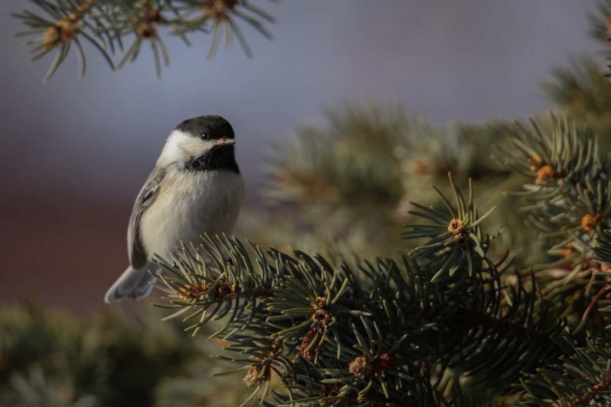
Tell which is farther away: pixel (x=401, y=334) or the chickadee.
the chickadee
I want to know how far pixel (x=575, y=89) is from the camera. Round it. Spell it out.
eighteen inches
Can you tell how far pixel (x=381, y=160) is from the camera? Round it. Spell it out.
nineteen inches
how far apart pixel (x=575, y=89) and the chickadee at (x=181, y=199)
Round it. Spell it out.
nine inches
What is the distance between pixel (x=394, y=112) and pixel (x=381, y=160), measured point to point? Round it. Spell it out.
two inches
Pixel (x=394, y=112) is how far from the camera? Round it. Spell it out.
twenty inches
